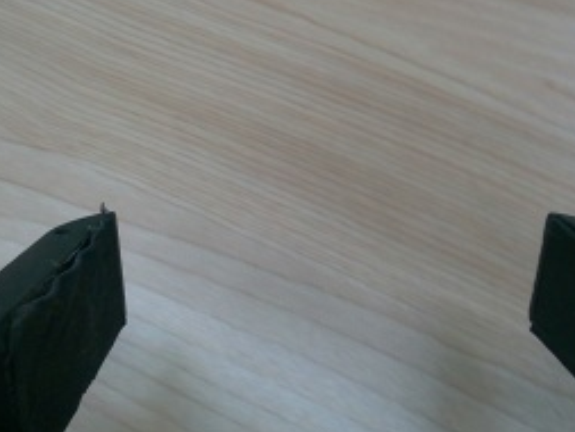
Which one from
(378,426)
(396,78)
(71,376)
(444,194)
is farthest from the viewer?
(396,78)

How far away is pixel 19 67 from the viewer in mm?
165

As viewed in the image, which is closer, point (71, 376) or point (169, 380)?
point (71, 376)

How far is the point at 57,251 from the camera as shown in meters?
0.077

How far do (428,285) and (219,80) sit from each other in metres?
0.093

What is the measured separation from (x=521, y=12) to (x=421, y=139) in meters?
0.075

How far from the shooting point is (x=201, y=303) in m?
0.126

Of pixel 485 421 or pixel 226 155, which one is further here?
pixel 226 155

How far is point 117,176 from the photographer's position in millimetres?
144

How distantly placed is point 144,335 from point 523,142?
124mm

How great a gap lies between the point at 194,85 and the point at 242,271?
0.068 m

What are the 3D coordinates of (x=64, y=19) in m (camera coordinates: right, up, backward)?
(-0.081, 0.072, -0.177)

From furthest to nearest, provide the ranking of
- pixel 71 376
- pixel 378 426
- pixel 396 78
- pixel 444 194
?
1. pixel 396 78
2. pixel 444 194
3. pixel 378 426
4. pixel 71 376

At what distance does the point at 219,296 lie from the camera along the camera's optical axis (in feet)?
0.416

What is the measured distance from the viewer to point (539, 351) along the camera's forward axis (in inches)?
4.77

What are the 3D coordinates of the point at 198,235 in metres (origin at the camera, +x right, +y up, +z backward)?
(-0.024, -0.005, -0.135)

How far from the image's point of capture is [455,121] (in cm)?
15.5

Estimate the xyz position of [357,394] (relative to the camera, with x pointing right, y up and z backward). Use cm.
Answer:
(1.6, -4.2, -11.6)

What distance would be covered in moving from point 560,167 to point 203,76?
116 millimetres

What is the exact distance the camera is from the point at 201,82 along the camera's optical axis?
0.532 feet

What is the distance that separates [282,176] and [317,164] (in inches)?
0.43

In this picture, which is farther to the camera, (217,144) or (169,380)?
(217,144)

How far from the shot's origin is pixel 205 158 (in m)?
0.148
